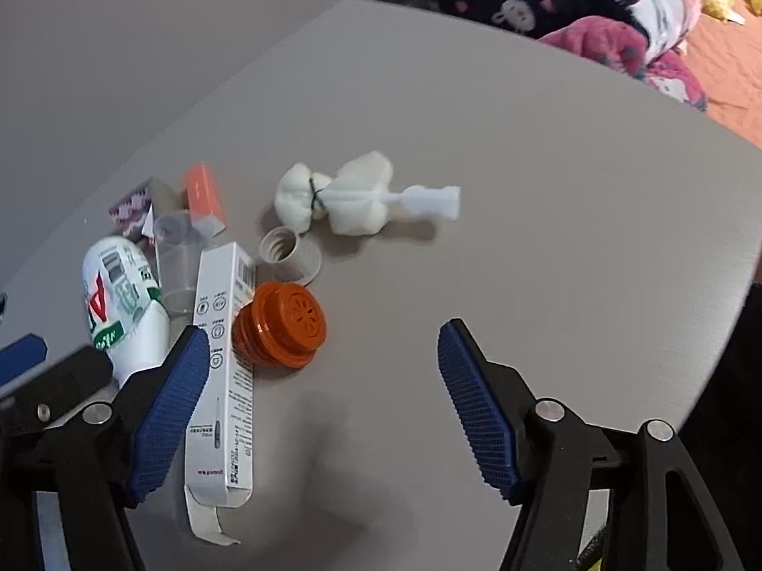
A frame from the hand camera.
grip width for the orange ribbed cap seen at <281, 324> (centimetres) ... 5
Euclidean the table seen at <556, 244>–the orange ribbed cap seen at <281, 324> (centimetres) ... 15
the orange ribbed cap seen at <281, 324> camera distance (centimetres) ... 18
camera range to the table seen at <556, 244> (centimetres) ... 19
